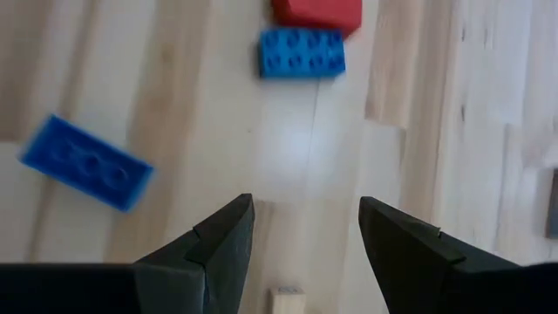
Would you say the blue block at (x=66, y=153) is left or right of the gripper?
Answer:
Left.
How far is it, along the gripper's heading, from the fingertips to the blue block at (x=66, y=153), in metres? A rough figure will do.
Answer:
0.06 metres.
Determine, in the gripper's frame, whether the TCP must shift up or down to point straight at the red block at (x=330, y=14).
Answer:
Up.
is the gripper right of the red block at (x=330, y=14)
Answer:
Nope.
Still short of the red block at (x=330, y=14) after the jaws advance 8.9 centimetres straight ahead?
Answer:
Yep.
